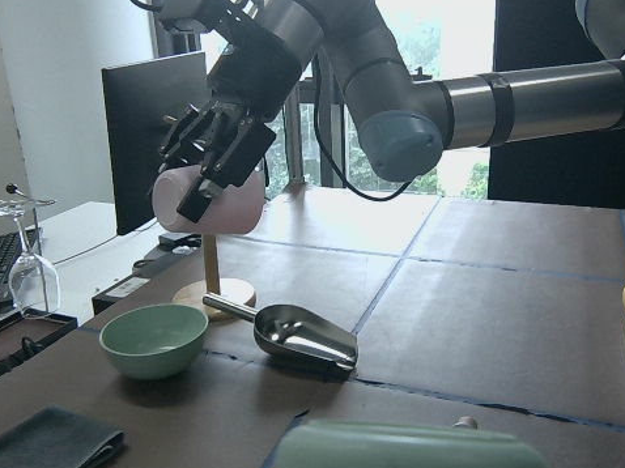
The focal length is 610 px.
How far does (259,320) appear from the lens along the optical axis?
2.716 feet

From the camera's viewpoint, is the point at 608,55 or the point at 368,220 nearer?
the point at 608,55

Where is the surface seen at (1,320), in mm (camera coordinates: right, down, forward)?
(-562, 158, 1138)

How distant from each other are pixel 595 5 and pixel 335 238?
659 mm

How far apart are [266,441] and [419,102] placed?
1.288 ft

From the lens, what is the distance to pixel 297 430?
0.404ft

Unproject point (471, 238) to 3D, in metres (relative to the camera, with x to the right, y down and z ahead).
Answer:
(0.322, 0.009, 1.219)

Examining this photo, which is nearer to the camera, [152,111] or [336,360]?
[336,360]

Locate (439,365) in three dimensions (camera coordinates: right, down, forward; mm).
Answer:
(167, 172, 789)

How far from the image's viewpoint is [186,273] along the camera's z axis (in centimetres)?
110.3

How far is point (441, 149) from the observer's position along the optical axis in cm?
57.7

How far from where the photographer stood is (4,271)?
132.2cm

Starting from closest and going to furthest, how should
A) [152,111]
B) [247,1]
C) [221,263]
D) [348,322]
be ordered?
[247,1] → [348,322] → [221,263] → [152,111]

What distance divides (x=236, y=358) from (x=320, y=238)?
47.6 centimetres

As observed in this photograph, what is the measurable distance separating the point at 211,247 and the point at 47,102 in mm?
1814

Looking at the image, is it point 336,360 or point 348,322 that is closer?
point 336,360

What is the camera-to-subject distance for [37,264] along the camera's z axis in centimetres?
106.9

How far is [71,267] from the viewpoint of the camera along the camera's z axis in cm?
137.1

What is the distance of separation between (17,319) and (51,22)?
1.68m

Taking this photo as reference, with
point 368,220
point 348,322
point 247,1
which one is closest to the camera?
point 247,1

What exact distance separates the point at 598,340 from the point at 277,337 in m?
0.44

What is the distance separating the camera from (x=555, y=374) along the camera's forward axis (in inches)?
29.63

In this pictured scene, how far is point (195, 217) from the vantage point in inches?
20.08
